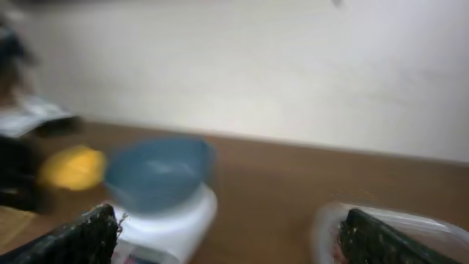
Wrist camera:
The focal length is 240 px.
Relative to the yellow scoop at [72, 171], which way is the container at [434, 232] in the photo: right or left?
right
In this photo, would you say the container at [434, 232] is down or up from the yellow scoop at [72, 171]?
down
